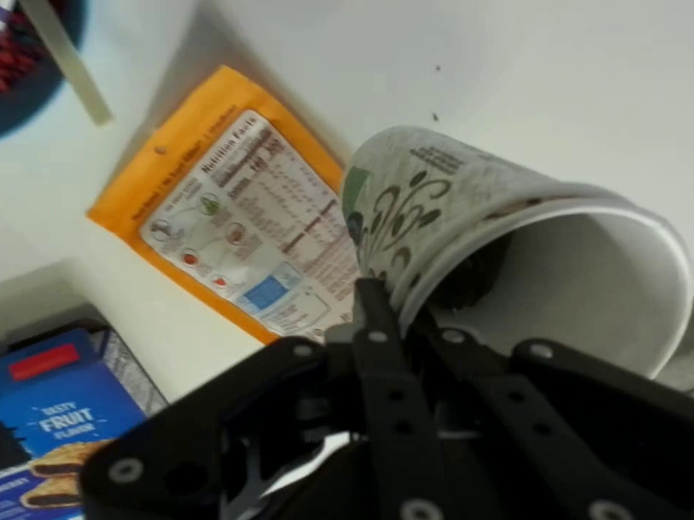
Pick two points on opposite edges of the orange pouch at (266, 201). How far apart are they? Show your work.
Physical span ~ 13.9 cm
Edge pixels: (196, 296), (314, 139)
Span in pixels = sqrt((314 - 196)**2 + (296 - 139)**2) = 196 px
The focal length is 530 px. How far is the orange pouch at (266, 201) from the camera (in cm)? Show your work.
Depth = focal length * physical span / span in pixels = 530 * 13.9 / 196 = 37.6 cm
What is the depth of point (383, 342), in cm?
12.5
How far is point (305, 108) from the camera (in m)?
0.338
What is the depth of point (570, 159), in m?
0.373
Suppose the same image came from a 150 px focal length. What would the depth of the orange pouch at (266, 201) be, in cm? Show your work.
Depth = focal length * physical span / span in pixels = 150 * 13.9 / 196 = 10.6 cm
